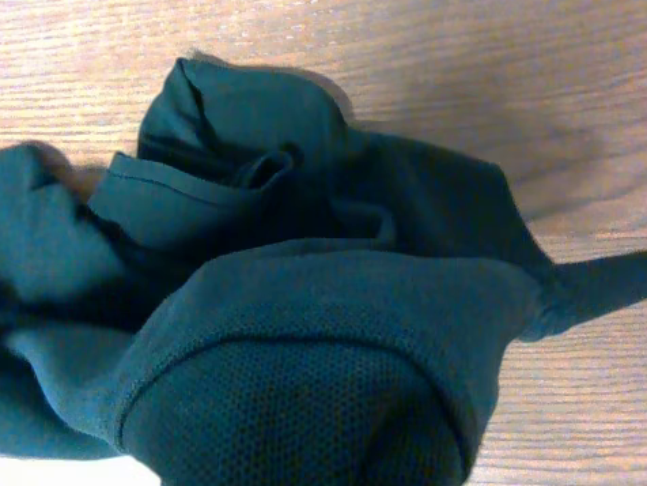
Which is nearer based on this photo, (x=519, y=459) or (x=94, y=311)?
(x=519, y=459)

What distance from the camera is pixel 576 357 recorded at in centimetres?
27.4

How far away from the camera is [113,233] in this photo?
30.5cm

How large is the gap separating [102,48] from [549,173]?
320 millimetres

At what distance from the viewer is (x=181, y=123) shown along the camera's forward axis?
0.301 m

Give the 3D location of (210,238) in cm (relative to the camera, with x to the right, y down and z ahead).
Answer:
(-7.7, -0.3, 29.6)

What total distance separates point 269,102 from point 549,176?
0.184 meters

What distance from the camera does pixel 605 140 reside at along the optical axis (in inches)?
10.81

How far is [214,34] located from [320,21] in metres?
0.075

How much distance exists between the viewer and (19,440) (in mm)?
288

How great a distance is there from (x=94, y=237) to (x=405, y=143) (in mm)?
222

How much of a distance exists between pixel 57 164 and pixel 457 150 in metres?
0.284

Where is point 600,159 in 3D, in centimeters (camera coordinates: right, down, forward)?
(16.8, -5.0, 27.5)

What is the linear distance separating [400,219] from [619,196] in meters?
0.131

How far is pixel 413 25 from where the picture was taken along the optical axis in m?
0.289

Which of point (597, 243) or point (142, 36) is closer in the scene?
point (597, 243)

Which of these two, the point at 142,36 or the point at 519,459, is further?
the point at 142,36

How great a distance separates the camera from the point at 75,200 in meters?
0.310

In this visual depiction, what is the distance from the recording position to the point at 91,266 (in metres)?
0.300

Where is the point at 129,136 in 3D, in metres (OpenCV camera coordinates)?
(-0.140, -0.077, 0.310)

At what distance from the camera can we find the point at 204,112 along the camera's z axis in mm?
303
